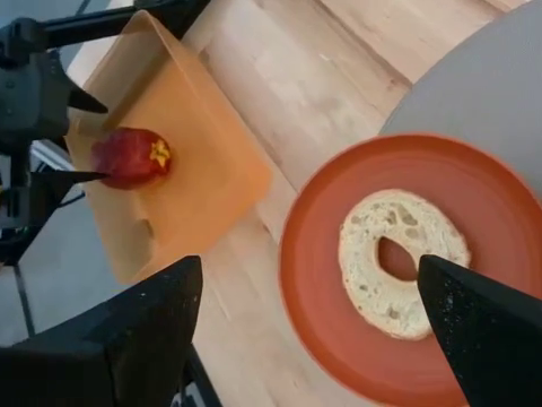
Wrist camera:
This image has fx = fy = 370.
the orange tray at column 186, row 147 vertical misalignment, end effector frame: Down 3.2 centimeters.
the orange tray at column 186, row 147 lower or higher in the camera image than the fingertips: Higher.
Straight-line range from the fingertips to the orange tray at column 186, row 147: 35.8 centimeters.
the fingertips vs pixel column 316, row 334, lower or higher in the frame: Higher.
